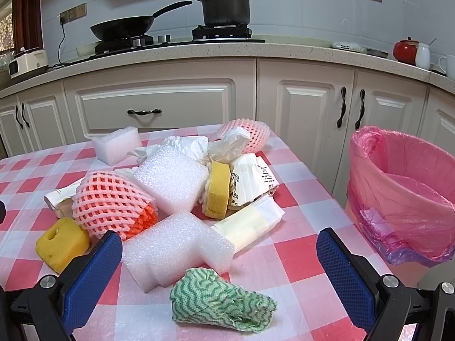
If one arm comes in from the left edge of the photo and another from the right, which arm is farther from the pan @ (122,28), left or right?
right
Which way, right or left, should you tell someone standing behind the camera and facing the same way to turn so the pan @ (122,28) is straight ahead?
left
